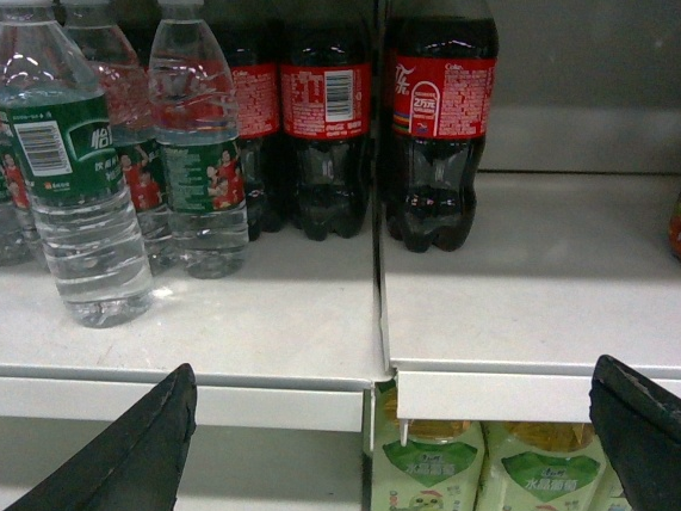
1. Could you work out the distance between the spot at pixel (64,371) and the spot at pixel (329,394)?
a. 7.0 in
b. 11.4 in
a
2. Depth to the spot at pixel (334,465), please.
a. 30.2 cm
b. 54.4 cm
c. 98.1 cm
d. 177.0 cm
b
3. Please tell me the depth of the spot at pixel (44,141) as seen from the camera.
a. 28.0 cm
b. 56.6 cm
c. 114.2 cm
a
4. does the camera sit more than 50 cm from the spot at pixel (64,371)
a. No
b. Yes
a
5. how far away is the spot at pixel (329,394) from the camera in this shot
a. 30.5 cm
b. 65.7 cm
a
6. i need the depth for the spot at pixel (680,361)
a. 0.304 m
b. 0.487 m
a
